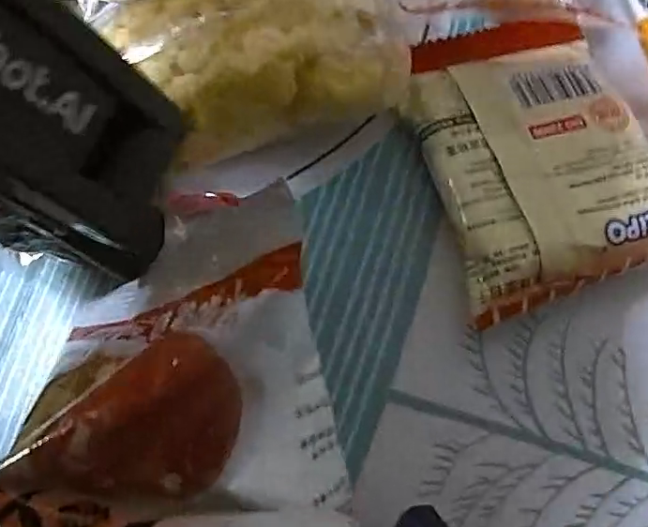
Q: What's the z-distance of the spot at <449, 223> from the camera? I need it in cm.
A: 13.7 cm
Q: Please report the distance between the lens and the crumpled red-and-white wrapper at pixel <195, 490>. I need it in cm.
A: 8.5 cm
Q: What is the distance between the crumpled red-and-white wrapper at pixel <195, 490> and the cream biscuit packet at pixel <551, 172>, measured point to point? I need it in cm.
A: 10.5 cm
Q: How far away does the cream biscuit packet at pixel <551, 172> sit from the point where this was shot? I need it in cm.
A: 12.9 cm
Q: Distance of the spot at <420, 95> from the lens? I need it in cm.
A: 14.3 cm
